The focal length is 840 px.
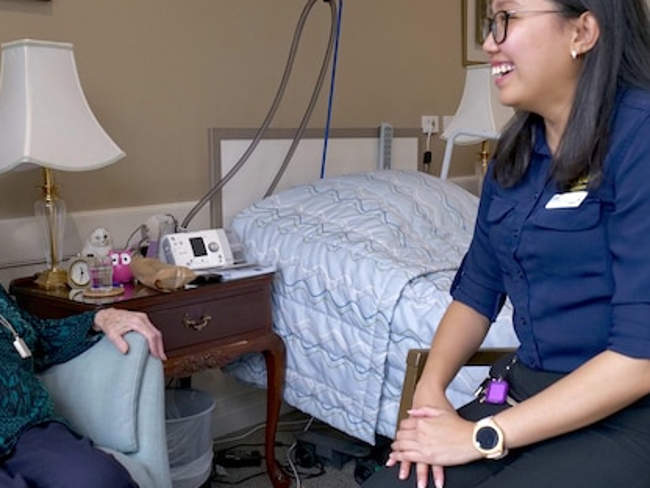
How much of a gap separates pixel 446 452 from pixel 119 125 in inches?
60.5

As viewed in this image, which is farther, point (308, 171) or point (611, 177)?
point (308, 171)

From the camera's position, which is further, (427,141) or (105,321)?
(427,141)

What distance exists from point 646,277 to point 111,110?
166cm

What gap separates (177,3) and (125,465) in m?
1.56

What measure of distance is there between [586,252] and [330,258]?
1109mm

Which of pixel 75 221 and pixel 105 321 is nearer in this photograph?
pixel 105 321

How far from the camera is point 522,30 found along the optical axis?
3.98 feet

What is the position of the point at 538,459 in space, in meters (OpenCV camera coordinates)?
(0.28, 0.29, 1.16)

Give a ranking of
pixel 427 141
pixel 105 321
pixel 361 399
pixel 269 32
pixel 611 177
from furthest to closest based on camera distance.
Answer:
pixel 427 141 > pixel 269 32 > pixel 361 399 > pixel 105 321 > pixel 611 177

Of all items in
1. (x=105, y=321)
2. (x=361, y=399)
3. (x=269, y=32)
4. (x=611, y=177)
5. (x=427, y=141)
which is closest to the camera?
(x=611, y=177)

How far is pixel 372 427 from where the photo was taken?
212cm

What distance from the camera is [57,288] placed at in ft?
6.29

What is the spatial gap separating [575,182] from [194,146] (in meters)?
1.58

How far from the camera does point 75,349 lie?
1.55 m

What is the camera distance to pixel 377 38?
3.18 meters

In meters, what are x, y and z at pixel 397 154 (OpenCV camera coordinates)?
(0.27, -0.34, 3.29)

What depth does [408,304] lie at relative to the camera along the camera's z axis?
2.05 meters

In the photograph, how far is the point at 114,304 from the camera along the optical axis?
71.9 inches

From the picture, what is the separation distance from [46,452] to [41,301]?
0.65 metres

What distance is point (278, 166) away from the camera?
2836mm

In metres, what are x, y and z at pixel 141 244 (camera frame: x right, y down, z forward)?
(-0.53, 0.00, 2.36)

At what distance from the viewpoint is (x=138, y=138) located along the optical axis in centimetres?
242
